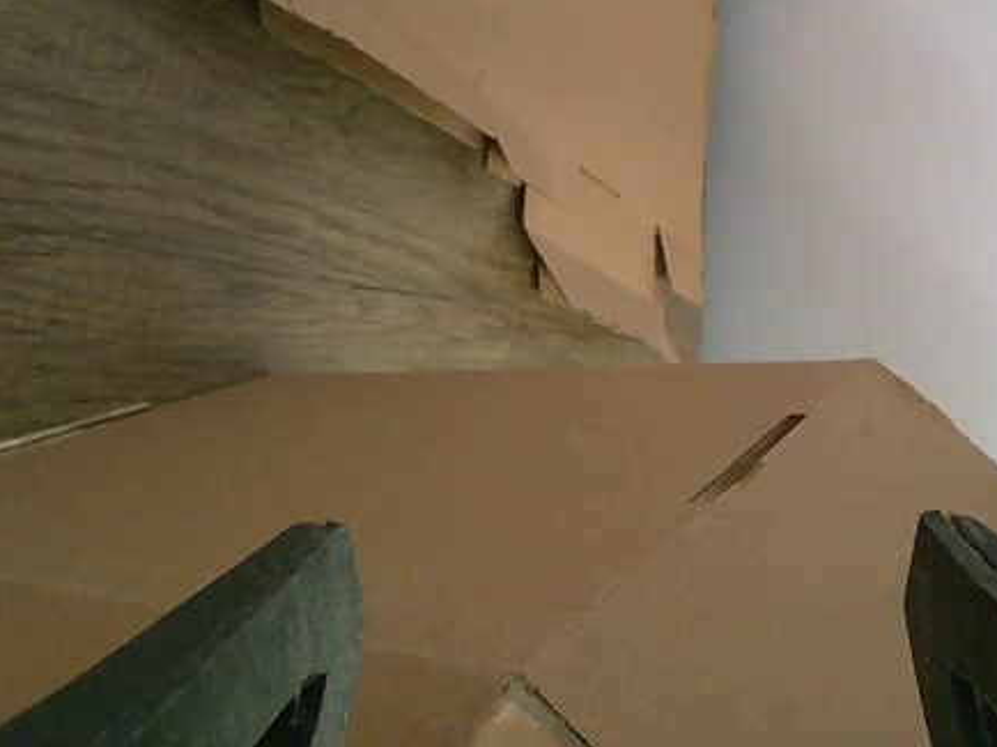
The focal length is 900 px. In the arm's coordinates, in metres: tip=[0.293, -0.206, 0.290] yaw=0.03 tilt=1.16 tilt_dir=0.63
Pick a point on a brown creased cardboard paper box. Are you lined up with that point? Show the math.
Brown creased cardboard paper box: at (632, 573)
Where the gripper would land if it went straight down: left of the picture
Gap right in the picture ≈ 0.044 m
Gap up in the picture ≈ -0.012 m
Picture right, in the arm's axes = (cos(yaw), sin(yaw)) = (cos(0.03), sin(0.03)) = (1.000, 0.030)
Picture up, in the arm's axes = (-sin(yaw), cos(yaw)) = (-0.030, 1.000)
Move = gap right × picture right + gap up × picture up = 0.044 × (1.000, 0.030) + (-0.012) × (-0.030, 1.000) = (0.044, -0.011) m
Goal = tip + move = (0.293, -0.206) + (0.044, -0.011) = (0.337, -0.217) m
Length of the move = √(0.044² + (-0.011)²) = 0.045 m
Lined up (within 0.02 m)? 0.045 ≥ 0.02, so no
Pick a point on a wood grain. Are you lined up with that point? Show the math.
Wood grain: at (148, 201)
Where the gripper would land if it went straight down: left of the picture
Gap right in the picture ≈ 0.129 m
Gap up in the picture ≈ 0.081 m
Picture right, in the arm's axes = (cos(yaw), sin(yaw)) = (cos(0.03), sin(0.03)) = (1.000, 0.030)
Picture up, in the arm's axes = (-sin(yaw), cos(yaw)) = (-0.030, 1.000)
Move = gap right × picture right + gap up × picture up = 0.129 × (1.000, 0.030) + 0.081 × (-0.030, 1.000) = (0.127, 0.085) m
Goal = tip + move = (0.293, -0.206) + (0.127, 0.085) = (0.420, -0.121) m
Length of the move = √(0.127² + 0.085²) = 0.153 m
Lined up (within 0.02 m)? 0.153 ≥ 0.02, so no
